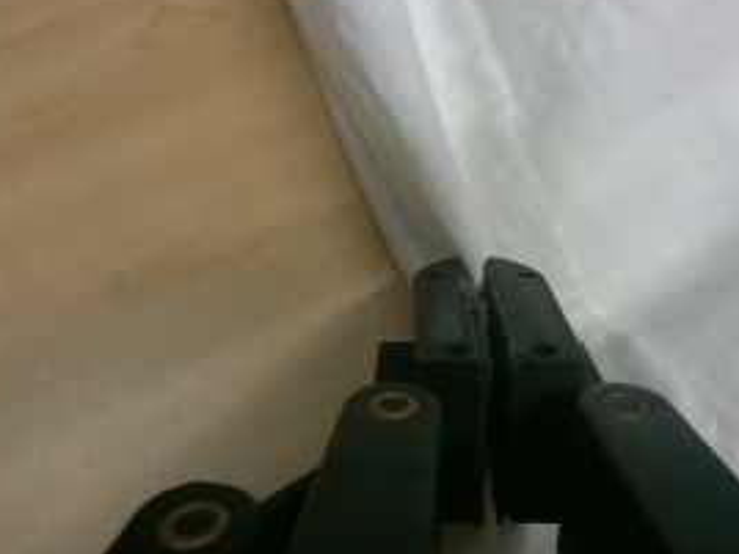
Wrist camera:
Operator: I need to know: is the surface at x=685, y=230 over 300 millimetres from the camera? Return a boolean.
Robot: False
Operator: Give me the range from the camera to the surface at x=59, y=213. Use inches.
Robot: 4.9 inches
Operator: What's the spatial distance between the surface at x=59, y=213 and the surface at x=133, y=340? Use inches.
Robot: 1.3 inches
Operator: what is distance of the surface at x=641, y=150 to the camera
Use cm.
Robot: 13.4 centimetres
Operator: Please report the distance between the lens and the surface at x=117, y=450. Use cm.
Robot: 10.3 centimetres
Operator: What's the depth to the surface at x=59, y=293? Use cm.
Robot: 11.6 centimetres
